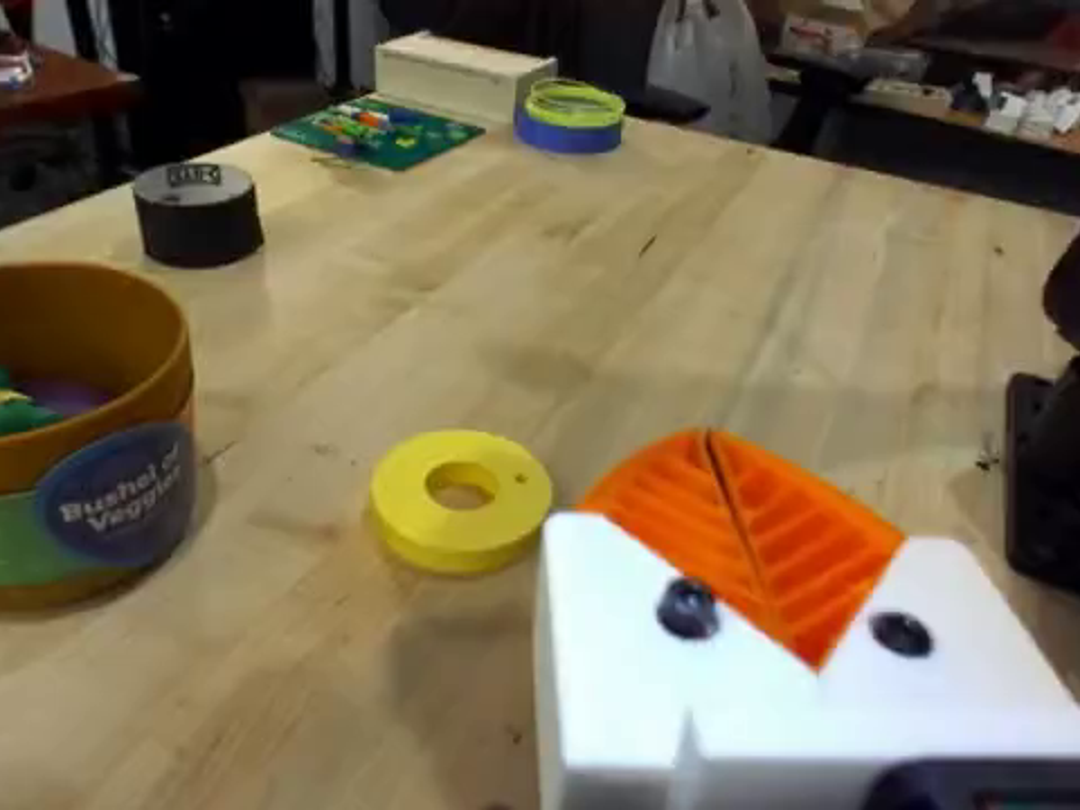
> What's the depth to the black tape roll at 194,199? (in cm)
57.8 centimeters
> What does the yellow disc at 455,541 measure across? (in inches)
3.3 inches
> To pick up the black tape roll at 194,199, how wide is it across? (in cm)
8.0 centimeters
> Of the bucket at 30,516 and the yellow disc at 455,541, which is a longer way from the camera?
the yellow disc
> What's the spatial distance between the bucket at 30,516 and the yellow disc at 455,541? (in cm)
16.7 centimeters
